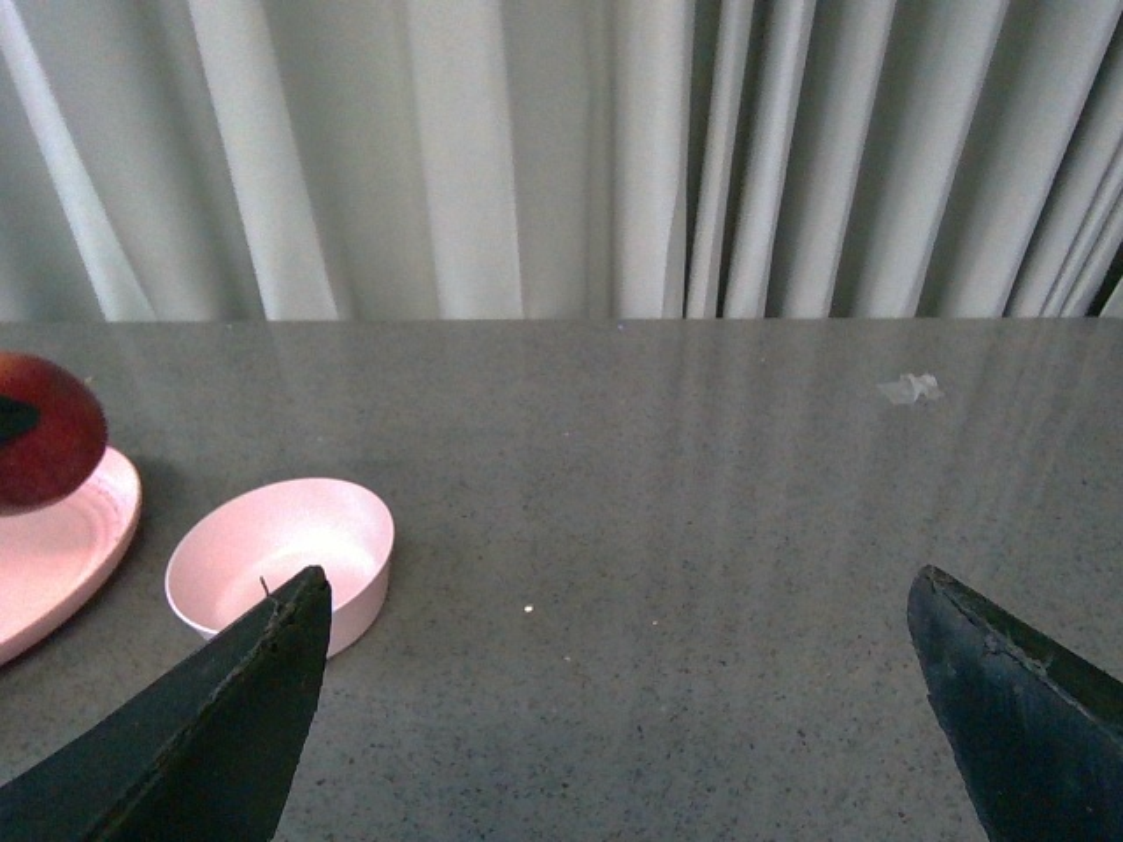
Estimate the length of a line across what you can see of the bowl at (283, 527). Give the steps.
Real size ≈ 11.9 cm
Edge pixels: (179, 544), (387, 576)
Size in pixels = sqrt((387 - 179)^2 + (576 - 544)^2) = 210 px
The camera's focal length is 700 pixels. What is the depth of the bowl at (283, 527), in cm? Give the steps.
Depth = focal length * real size / size in pixels = 700 * 11.9 / 210 = 39.7 cm
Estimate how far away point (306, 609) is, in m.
0.09
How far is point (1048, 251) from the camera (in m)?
0.66
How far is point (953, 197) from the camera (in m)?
0.65
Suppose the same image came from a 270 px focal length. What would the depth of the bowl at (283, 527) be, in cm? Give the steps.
Depth = focal length * real size / size in pixels = 270 * 11.9 / 210 = 15.3 cm
